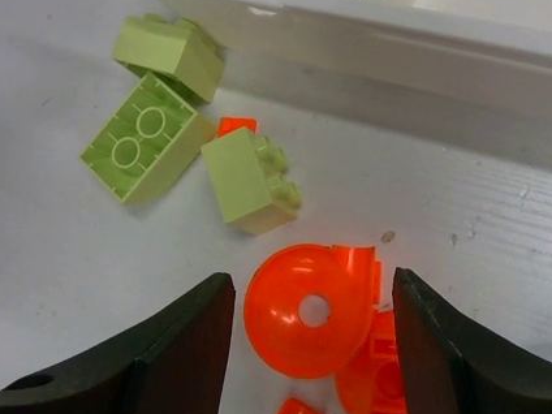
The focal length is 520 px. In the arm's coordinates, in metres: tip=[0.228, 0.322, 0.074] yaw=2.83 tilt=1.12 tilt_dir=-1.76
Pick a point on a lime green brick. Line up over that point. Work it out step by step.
Lime green brick: pixel (155, 133)
Where the gripper would land: (342, 292)
Offset right in the image ≈ -0.073 m
Offset up in the image ≈ 0.065 m
Image right, in the arm's axes = (cos(yaw), sin(yaw)) = (cos(2.83), sin(2.83)) = (-0.952, 0.307)
Image up, in the arm's axes = (-sin(yaw), cos(yaw)) = (-0.307, -0.952)
Move = offset right × image right + offset up × image up = -0.073 × (-0.952, 0.307) + 0.065 × (-0.307, -0.952) = (0.050, -0.084) m
New position = tip + move = (0.228, 0.322) + (0.050, -0.084) = (0.278, 0.238) m
Length of the move = √(0.050² + (-0.084)²) = 0.098 m
Already lined up (within 0.02 m)? 0.098 ≥ 0.02, so no
